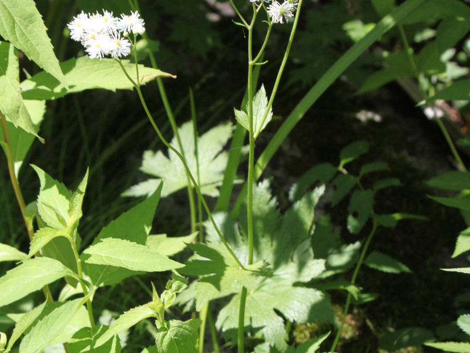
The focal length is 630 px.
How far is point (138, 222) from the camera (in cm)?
47.2
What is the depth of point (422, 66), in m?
0.709
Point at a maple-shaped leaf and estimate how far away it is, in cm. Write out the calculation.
Pixel: (284, 264)
Opposite edges: (267, 180), (279, 350)
Apparent span = √((279 − 267)² + (350 − 180)²) = 170 px
Actual span ≈ 14.7 cm
Depth = focal length × actual span ÷ apparent span = 630 × 14.7 ÷ 170 = 54.5 cm
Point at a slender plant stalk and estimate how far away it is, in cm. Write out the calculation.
Pixel: (249, 175)
Opposite edges: (242, 351), (254, 3)
Apparent span = √((254 − 242)² + (351 − 3)²) = 348 px
Actual span ≈ 25.5 cm
Depth = focal length × actual span ÷ apparent span = 630 × 25.5 ÷ 348 = 46.2 cm
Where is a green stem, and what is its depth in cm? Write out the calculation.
Pixel: (184, 164)
Opposite edges: (117, 60), (242, 268)
Apparent span = √((242 − 117)² + (268 − 60)²) = 243 px
Actual span ≈ 15.8 cm
Depth = focal length × actual span ÷ apparent span = 630 × 15.8 ÷ 243 = 41.0 cm
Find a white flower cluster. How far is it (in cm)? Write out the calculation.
Pixel: (105, 33)
Opposite edges: (70, 33), (144, 31)
Apparent span = √((144 − 70)² + (33 − 31)²) = 74 px
Actual span ≈ 4.8 cm
Depth = focal length × actual span ÷ apparent span = 630 × 4.8 ÷ 74 = 40.9 cm
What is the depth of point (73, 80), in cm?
49.0
